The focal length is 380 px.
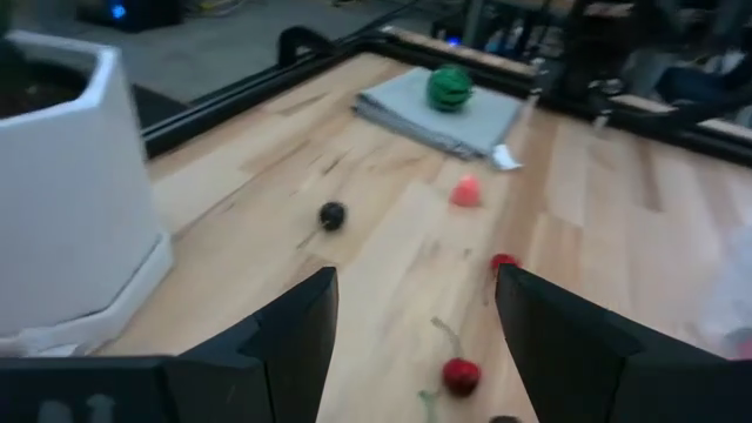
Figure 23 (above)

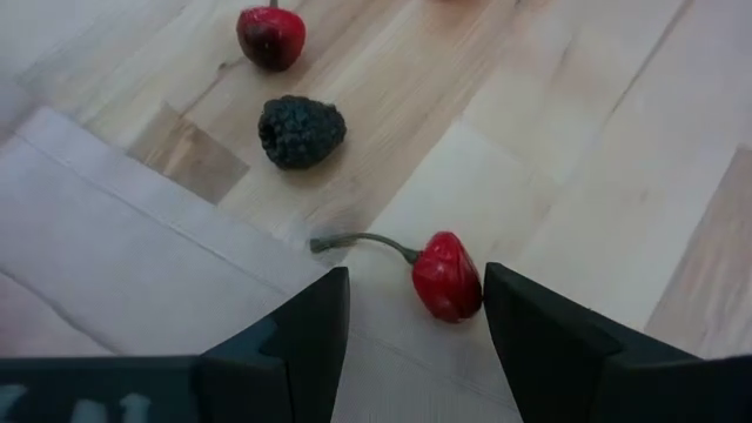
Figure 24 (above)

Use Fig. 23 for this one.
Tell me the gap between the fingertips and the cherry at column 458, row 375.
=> 14.8 cm
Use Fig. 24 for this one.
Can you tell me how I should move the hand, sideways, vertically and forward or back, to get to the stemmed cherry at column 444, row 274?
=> Right: 0.8 cm, up: 0.4 cm and back: 0.4 cm
